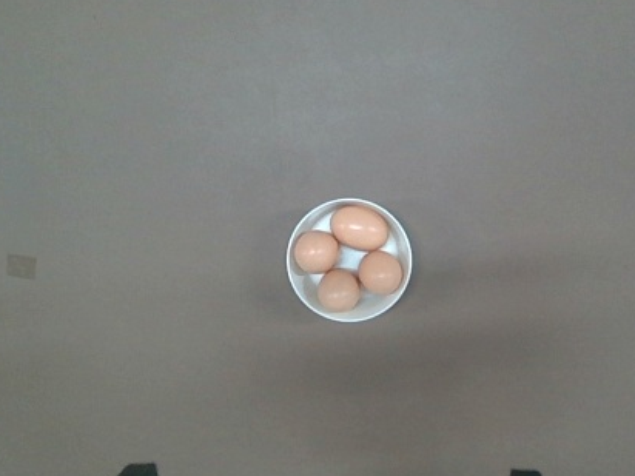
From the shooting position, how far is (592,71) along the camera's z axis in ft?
1.87

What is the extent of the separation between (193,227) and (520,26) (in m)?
0.38

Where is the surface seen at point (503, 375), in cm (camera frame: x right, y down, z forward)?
(19.8, 14.7, 61.6)

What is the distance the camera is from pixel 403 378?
0.63 m

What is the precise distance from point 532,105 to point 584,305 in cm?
21.4

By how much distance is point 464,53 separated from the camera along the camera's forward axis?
1.902 feet

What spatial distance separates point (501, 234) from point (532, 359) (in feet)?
0.46

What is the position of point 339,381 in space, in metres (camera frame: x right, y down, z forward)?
(0.024, 0.154, 0.633)

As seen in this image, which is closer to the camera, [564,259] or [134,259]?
[564,259]

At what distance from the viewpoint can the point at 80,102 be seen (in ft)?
2.04

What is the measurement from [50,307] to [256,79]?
1.054ft

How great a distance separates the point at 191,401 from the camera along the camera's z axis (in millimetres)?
650

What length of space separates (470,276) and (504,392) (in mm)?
133

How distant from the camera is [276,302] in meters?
0.63

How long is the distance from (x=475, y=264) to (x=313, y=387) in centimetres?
21.6

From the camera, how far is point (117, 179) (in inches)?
24.68

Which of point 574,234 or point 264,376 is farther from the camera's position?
point 264,376

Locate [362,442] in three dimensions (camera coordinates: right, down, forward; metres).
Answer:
(0.050, 0.224, 0.640)

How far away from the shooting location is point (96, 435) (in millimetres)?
665

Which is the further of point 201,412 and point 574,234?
point 201,412

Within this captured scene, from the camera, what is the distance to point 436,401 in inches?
24.65
